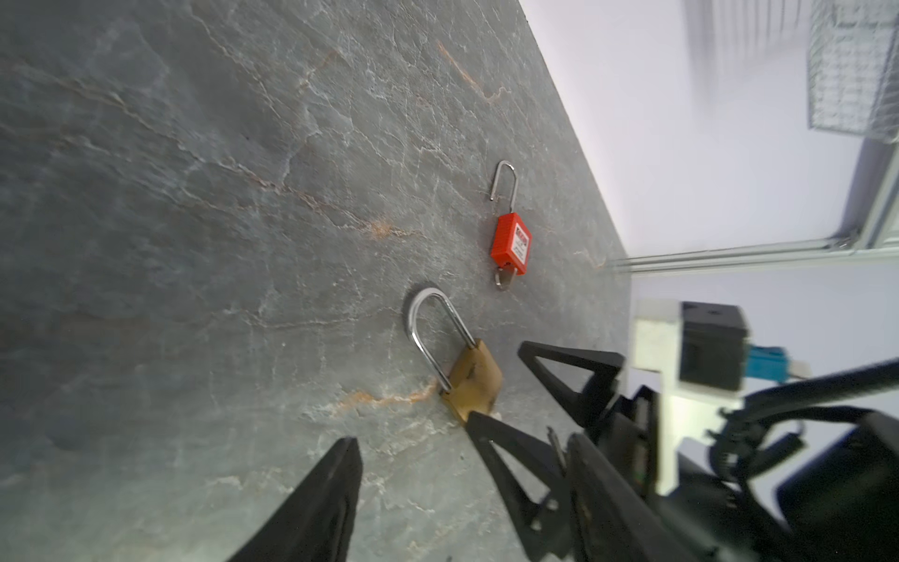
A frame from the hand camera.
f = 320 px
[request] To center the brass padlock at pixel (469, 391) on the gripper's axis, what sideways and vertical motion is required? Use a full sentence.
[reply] Move the gripper 1.4 cm to the right and 9.7 cm down.
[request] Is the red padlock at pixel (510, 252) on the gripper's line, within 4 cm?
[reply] No.
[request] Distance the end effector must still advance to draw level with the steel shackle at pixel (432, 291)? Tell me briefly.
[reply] 14.9 cm forward.
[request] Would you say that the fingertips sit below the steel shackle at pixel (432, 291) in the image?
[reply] Yes.
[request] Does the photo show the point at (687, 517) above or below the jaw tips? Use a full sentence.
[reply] The point at (687, 517) appears below the jaw tips in the photo.
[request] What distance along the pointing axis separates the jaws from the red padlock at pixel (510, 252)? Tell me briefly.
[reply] Around 21.2 cm to go.
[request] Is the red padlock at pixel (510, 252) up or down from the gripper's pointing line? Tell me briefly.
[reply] It's down.
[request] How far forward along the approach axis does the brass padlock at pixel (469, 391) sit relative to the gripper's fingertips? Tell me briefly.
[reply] 12.1 cm from the fingertips.
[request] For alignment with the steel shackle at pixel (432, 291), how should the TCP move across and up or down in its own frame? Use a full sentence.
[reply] The gripper should go 1.5 cm to the left and 2.9 cm down.
